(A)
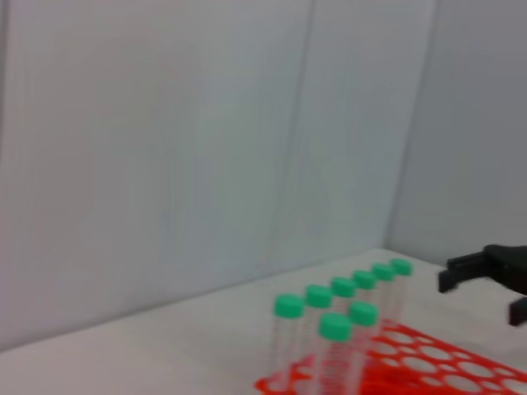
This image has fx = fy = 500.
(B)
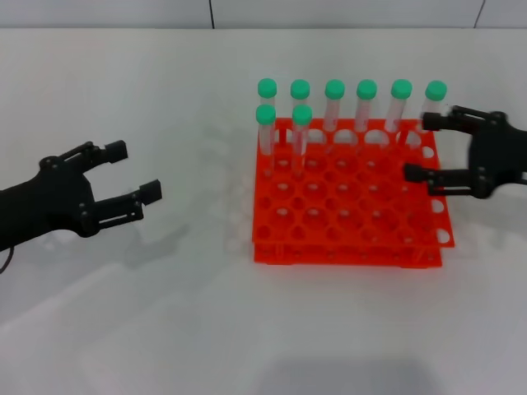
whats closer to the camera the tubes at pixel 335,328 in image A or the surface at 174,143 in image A the tubes at pixel 335,328 in image A
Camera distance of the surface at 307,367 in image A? 37.4 cm
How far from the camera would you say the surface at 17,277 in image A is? 44.5 cm
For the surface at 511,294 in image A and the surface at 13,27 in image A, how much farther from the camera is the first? 44.7 cm
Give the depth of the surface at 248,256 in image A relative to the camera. 68.9 cm
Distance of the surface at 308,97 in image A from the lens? 69.4 cm
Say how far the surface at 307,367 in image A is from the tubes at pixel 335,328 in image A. 7.4 cm
